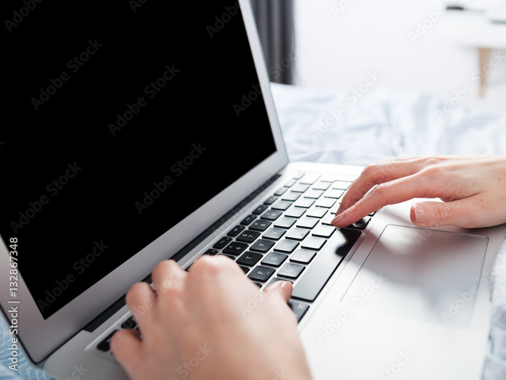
- Quick one: depth of the laptop hinge?
- 0.379 m
- How far away from the viewer does the laptop keyboard sit?
- 0.378 m
- Compute the depth of the point at (x=16, y=179) in camera coordinates.
- 0.289 m
- Tell me how far into the scene the black key @ (x=325, y=264) sits, measured from the camera.
- 0.349 m
- Range to the point at (x=119, y=176)?
- 0.341 m
- Work out how far the point at (x=85, y=147) is from the camera's viewpoint.
- 0.322 m
- how far away is the point at (x=83, y=234) from the camera in this shot
- 0.317 m
